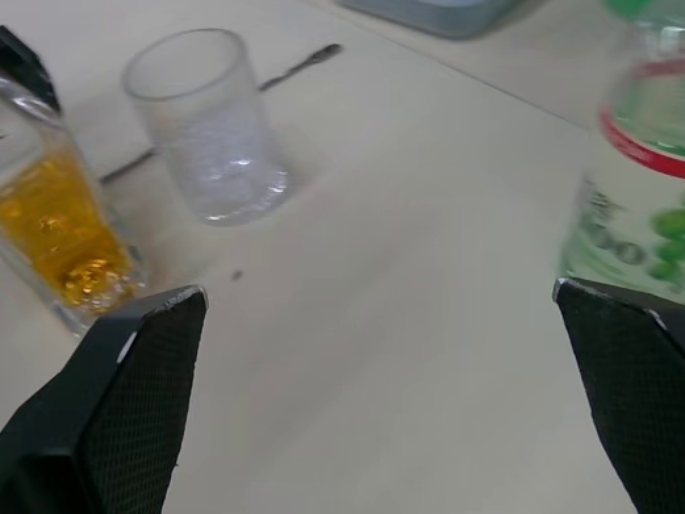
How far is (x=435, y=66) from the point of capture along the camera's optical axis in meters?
0.40

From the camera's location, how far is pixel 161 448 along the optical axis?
7.6cm

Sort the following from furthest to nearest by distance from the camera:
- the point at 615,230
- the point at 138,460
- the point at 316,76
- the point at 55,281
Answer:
the point at 316,76 → the point at 55,281 → the point at 615,230 → the point at 138,460

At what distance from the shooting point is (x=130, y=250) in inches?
11.03

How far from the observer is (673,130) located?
0.17 meters

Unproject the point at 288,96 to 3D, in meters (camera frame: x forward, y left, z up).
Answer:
(0.406, 0.042, 0.126)

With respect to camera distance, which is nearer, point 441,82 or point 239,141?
point 239,141

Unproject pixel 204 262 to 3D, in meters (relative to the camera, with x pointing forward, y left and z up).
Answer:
(0.311, 0.083, -0.003)

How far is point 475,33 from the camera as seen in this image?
0.42 m

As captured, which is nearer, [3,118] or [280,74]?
[3,118]

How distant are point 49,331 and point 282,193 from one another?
0.16m

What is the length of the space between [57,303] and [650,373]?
281mm

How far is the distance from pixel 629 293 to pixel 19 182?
231 mm

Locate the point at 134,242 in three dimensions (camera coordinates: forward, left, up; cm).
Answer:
(32.8, 13.3, 0.9)

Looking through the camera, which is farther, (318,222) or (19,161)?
(318,222)

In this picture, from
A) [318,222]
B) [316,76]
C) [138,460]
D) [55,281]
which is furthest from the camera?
[316,76]

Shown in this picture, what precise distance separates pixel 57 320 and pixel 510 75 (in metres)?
0.34

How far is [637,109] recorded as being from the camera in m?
0.18

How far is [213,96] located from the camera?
26.4 cm

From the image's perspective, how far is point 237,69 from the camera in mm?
266

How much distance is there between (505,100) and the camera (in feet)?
1.18

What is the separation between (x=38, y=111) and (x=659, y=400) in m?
0.24

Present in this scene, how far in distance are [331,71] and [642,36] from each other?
27.9 cm
